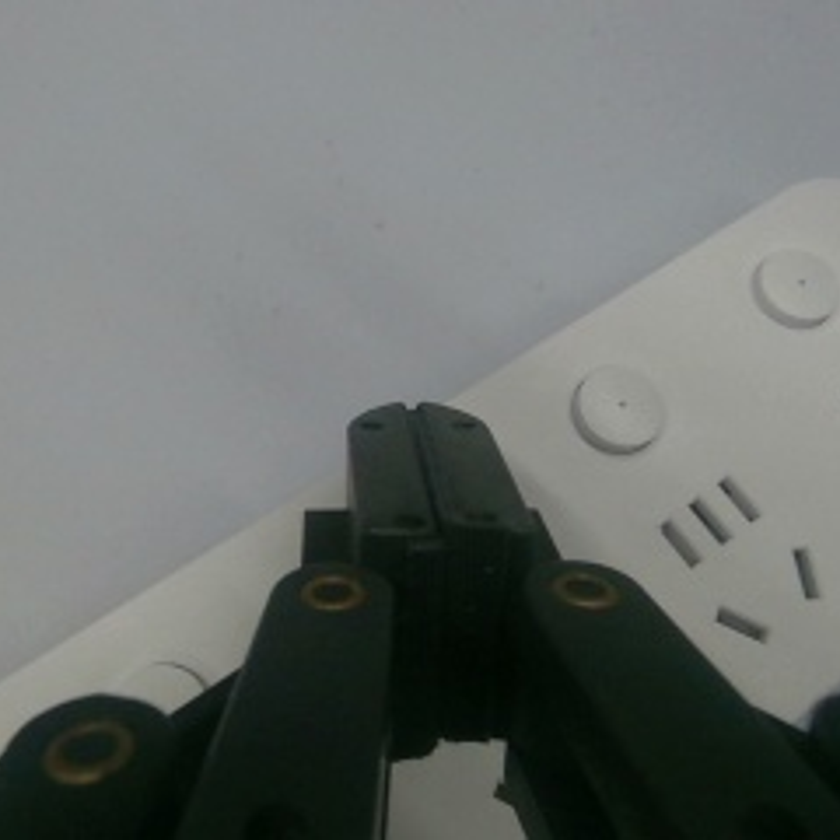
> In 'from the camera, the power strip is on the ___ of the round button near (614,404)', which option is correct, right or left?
right
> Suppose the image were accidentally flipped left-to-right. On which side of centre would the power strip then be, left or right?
left
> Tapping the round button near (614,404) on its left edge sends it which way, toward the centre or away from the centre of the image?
away from the centre
